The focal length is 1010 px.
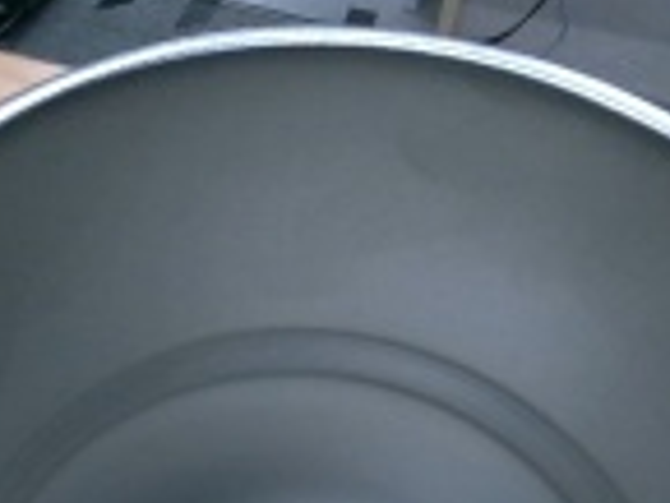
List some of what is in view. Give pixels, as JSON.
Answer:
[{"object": "steel cup", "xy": [353, 491]}]

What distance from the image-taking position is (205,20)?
1.67m

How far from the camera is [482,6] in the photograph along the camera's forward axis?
172.1 cm

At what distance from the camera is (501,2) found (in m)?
1.74

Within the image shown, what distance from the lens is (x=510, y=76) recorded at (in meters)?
0.08
